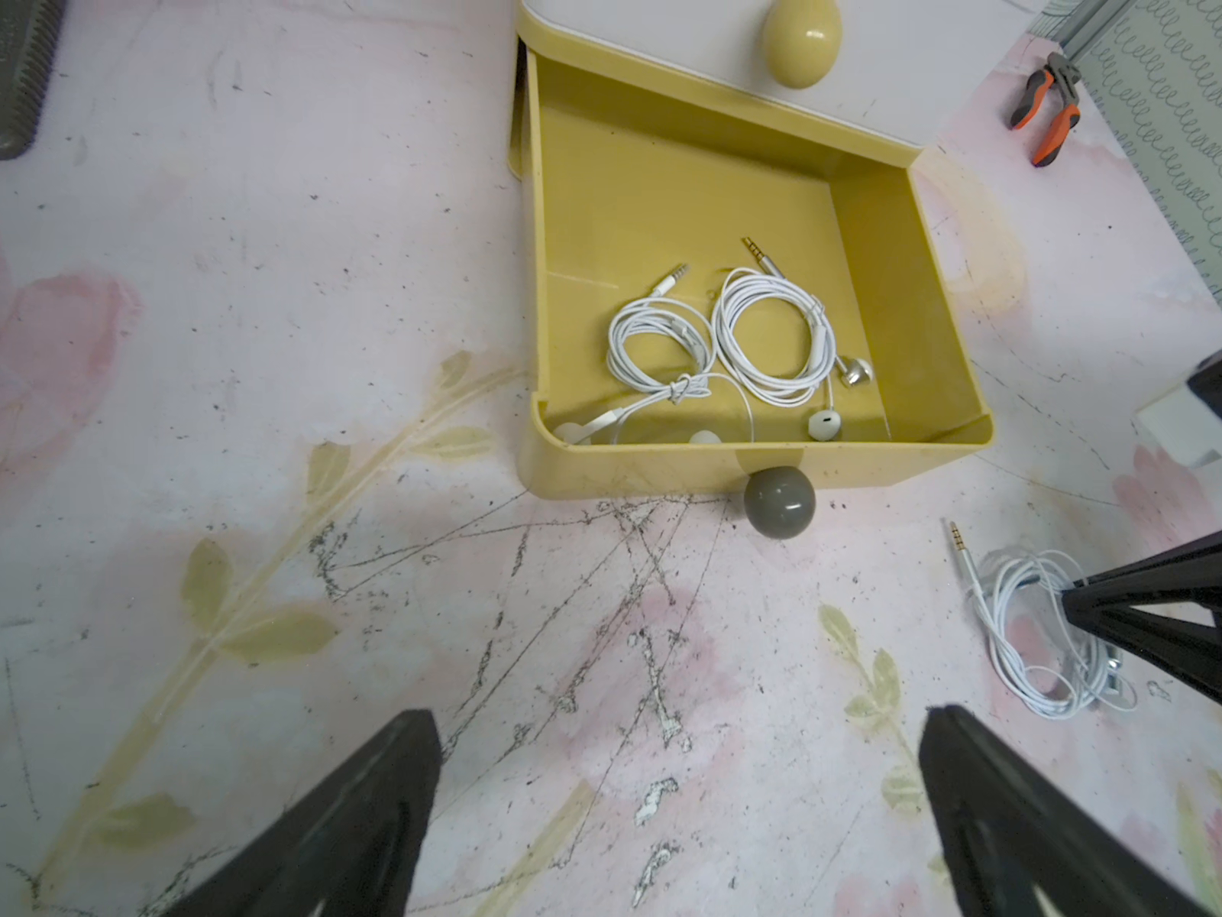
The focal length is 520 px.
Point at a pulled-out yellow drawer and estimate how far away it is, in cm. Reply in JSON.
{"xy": [652, 176], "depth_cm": 27.9}
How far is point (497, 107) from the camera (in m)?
0.268
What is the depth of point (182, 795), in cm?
14.3
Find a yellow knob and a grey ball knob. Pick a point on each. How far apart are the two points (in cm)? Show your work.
Yellow knob: pixel (800, 30), depth ≈ 18.0 cm
Grey ball knob: pixel (779, 488), depth ≈ 20.0 cm
Difference across the image ≈ 15.2 cm
Depth difference = 20.0 - 18.0 = 2.0 cm
Straight-line distance = sqrt(difference across the image^2 + depth difference^2) = sqrt(15.2^2 + 2.0^2) = 15.3 cm
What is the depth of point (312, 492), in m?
0.179
